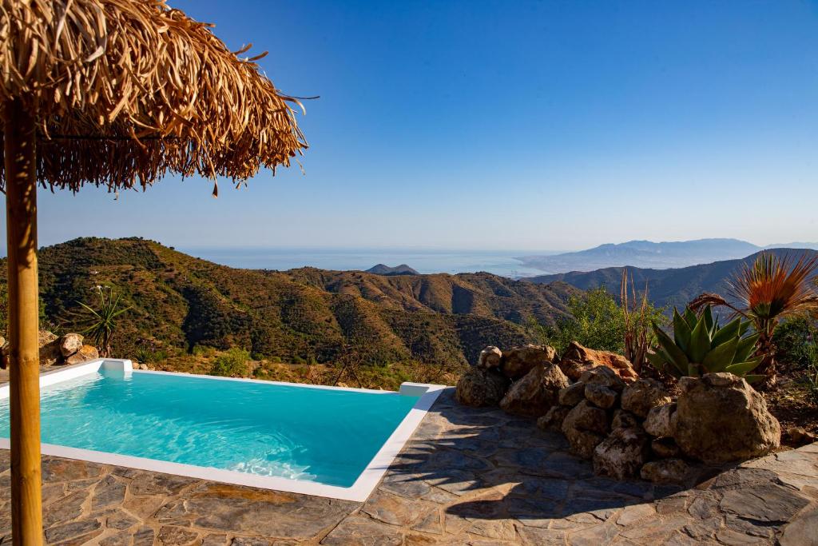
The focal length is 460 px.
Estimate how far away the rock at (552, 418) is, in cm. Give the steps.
Edges: (559, 405), (546, 430)
Physical size ≈ 28.0 cm
Apparent size = √((559 - 546)² + (430 - 405)²) = 28 px
Distance from the camera = focal length × physical size / apparent size = 460 × 28.0 / 28 = 460.0 cm
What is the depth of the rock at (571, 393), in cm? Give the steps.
Edges: (558, 403), (584, 385)
Physical size ≈ 31.6 cm
Apparent size = √((584 - 558)² + (403 - 385)²) = 32 px
Distance from the camera = focal length × physical size / apparent size = 460 × 31.6 / 32 = 454.2 cm
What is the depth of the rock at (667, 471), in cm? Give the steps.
Edges: (639, 472), (689, 472)
Physical size ≈ 37.4 cm
Apparent size = 689 - 639 = 50 px
Distance from the camera = focal length × physical size / apparent size = 460 × 37.4 / 50 = 344.1 cm
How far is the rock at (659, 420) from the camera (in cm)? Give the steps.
Edges: (659, 404), (659, 438)
Physical size ≈ 27.1 cm
Apparent size = 438 - 404 = 34 px
Distance from the camera = focal length × physical size / apparent size = 460 × 27.1 / 34 = 366.6 cm
